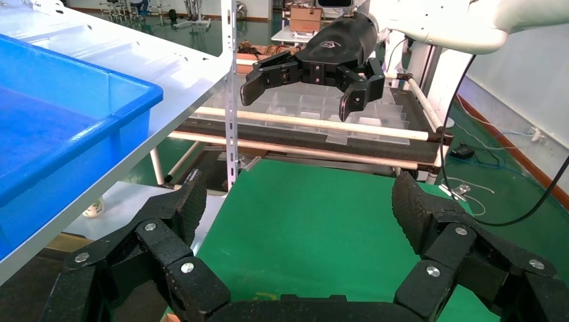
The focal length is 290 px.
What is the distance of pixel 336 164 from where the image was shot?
41.99 inches

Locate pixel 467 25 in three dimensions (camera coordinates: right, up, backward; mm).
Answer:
(319, 244, -506)

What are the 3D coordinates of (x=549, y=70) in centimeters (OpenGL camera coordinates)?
(210.8, 75.4, -230.8)

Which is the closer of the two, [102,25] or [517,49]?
[102,25]

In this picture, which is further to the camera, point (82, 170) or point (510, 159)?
point (510, 159)

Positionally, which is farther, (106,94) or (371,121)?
(371,121)

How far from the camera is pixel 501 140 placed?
8.917ft

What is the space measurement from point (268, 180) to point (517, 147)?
2739mm

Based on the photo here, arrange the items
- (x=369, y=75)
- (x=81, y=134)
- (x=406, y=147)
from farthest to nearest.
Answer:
(x=406, y=147)
(x=369, y=75)
(x=81, y=134)

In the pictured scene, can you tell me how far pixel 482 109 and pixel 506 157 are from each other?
2.332 feet

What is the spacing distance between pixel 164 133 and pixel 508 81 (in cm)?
332.9

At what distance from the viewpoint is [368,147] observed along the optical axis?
989 millimetres

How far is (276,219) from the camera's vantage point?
64.9 centimetres

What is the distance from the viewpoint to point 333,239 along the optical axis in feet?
2.011

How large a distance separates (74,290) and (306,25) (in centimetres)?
369.4

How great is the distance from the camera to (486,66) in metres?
3.079

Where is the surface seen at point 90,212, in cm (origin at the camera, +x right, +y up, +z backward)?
(-51.3, -12.7, -76.1)

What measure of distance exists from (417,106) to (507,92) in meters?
2.191

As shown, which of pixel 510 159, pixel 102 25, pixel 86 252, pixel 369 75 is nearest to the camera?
pixel 86 252

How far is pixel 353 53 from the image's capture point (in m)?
0.330

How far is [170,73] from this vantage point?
0.558 meters

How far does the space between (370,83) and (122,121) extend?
0.253 meters

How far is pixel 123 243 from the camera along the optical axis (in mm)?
102
